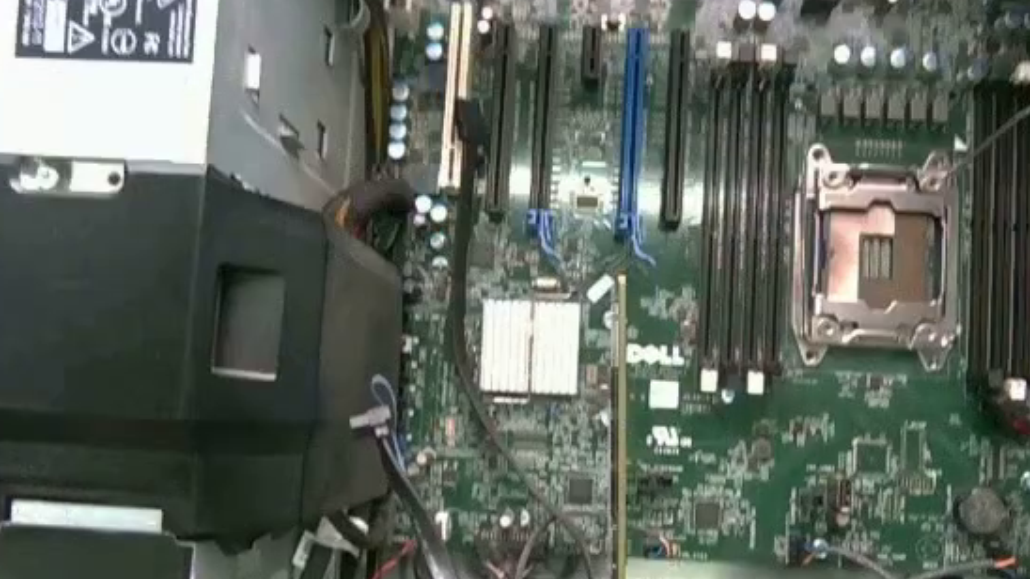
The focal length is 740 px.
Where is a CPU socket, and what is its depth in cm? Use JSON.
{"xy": [878, 232], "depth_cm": 33.8}
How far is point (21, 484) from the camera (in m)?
0.203
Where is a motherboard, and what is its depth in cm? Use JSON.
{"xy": [760, 279], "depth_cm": 33.9}
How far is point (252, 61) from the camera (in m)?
0.225
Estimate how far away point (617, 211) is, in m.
0.338
